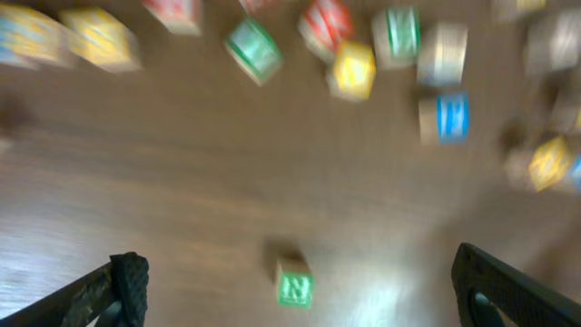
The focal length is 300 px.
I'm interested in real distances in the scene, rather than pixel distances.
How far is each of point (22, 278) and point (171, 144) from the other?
0.18m

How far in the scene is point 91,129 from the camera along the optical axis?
0.846 feet

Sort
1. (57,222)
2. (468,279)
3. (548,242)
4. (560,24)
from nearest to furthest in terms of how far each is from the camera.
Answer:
(468,279) → (57,222) → (560,24) → (548,242)

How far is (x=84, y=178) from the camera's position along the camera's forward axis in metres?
0.26

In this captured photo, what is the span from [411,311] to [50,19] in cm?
42.9

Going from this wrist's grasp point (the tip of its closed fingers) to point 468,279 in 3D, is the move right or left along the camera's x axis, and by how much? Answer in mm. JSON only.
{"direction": "right", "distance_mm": 52}

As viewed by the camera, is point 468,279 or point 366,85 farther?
point 366,85

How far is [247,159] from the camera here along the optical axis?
0.27 metres

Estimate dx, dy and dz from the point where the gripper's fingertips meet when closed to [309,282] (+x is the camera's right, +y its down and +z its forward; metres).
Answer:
(0.018, 0.077, 0.179)

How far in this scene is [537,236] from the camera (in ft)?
1.03

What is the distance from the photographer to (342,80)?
26.6cm

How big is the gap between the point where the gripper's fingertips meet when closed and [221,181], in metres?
0.19

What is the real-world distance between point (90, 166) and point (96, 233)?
61mm

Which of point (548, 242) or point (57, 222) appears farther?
point (548, 242)

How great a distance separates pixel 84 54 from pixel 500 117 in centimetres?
39.4

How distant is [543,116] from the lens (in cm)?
30.2

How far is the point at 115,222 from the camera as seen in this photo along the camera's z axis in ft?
0.88

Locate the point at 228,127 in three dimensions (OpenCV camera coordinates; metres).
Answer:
(-0.057, -0.034, 0.270)

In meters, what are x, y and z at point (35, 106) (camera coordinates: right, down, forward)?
(-0.219, -0.050, 0.251)

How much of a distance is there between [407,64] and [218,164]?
20.3 cm

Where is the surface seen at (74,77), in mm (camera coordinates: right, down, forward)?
(-187, -75, 253)

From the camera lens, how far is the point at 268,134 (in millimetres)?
274

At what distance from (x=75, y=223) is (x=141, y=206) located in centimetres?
5.9

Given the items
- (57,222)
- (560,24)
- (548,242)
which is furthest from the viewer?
(548,242)

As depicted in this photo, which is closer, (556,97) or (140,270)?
(140,270)

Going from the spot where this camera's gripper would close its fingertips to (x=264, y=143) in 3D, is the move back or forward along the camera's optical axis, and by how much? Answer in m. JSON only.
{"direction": "forward", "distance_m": 0.179}

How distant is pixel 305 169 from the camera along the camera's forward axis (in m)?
0.28
